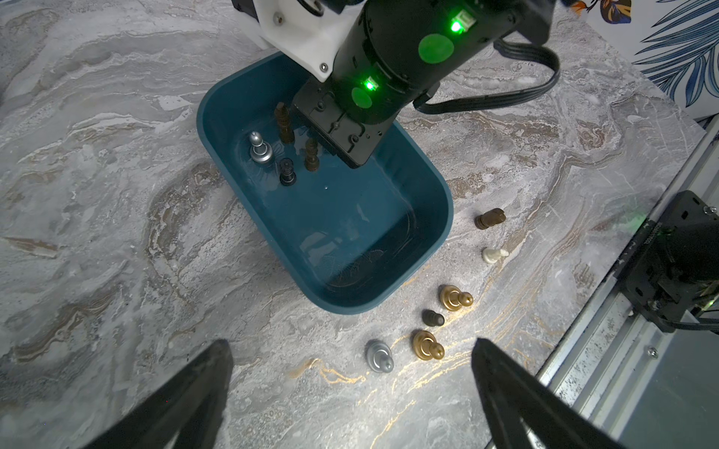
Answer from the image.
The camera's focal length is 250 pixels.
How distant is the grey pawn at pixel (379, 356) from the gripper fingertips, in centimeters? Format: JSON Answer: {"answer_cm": 16.0}
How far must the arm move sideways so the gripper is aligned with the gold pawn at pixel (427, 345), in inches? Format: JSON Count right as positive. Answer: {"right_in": 2.8}
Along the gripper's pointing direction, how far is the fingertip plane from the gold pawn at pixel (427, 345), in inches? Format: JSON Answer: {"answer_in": 4.1}
